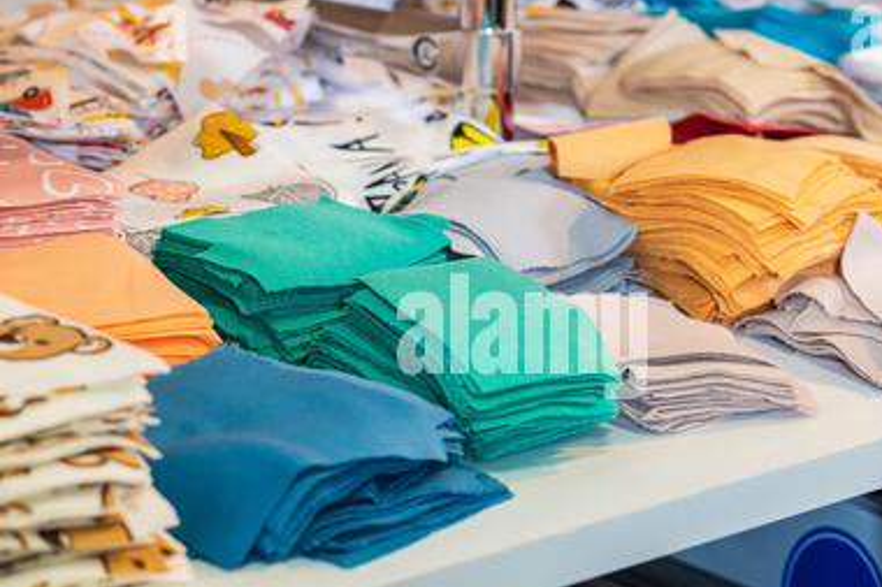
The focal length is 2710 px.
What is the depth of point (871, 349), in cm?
191.5
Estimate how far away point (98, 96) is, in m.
2.227
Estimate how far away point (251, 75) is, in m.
2.358
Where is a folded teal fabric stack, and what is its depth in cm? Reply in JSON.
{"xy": [479, 351], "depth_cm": 170.2}
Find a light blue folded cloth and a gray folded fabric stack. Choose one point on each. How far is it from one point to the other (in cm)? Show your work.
Light blue folded cloth: at (305, 460), depth: about 156.5 cm
Gray folded fabric stack: at (685, 367), depth: about 179.8 cm
Gap in the image plane: about 24.0 cm
Depth gap = 179.8 - 156.5 = 23.3 cm
Straight-line distance = sqrt(gap in the image plane^2 + depth gap^2) = sqrt(24.0^2 + 23.3^2) = 33.4 cm
